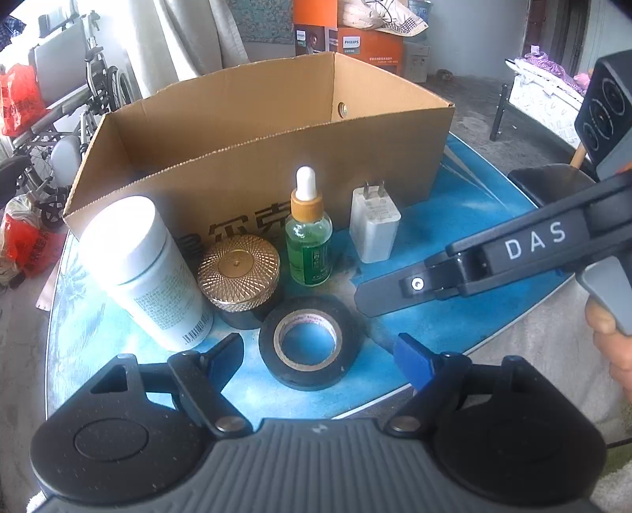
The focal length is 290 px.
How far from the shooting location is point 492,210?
0.300 metres

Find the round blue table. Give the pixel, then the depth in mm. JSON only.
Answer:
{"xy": [466, 205], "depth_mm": 302}

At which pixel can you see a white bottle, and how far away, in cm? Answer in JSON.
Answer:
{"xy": [144, 272], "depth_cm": 14.4}

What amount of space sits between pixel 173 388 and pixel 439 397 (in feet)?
0.262

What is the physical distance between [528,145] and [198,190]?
6.277ft

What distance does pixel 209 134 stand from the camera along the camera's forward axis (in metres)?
0.346

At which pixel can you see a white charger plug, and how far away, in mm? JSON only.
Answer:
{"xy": [374, 225], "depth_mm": 219}

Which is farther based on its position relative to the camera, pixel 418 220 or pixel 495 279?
pixel 418 220

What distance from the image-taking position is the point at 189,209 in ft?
0.608

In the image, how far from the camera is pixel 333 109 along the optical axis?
38.6 centimetres

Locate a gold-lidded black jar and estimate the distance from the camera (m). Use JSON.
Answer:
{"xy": [239, 274], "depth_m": 0.196}

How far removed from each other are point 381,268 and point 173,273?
0.166 meters

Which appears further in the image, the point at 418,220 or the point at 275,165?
the point at 418,220

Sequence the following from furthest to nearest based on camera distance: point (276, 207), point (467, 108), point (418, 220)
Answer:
point (467, 108), point (418, 220), point (276, 207)

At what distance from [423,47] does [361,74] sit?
6.993 ft

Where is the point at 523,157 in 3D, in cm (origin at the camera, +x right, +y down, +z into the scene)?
(112.5, -61.8, 123.6)

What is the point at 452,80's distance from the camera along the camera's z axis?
2043mm

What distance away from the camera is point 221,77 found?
0.968ft

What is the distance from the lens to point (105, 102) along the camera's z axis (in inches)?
36.75

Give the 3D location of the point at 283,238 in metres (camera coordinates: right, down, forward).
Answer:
(-0.029, -0.027, 0.251)

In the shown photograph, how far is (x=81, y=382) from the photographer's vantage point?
0.614 feet

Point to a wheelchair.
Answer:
(59,130)

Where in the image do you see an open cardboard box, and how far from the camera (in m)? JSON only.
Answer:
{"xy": [276, 154], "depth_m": 0.185}
